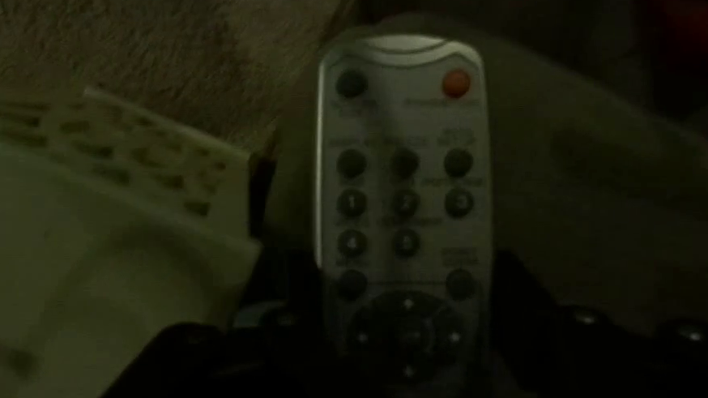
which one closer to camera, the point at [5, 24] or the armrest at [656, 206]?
The armrest at [656, 206], by the look of it.
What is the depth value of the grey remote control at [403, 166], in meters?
About 0.160 meters from the camera.
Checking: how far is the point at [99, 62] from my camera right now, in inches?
36.9 inches.
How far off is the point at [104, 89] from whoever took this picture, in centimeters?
Depth: 94.4 centimeters.
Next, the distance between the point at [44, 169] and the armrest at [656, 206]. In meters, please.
Close to 0.357 meters.
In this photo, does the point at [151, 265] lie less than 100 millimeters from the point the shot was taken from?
no
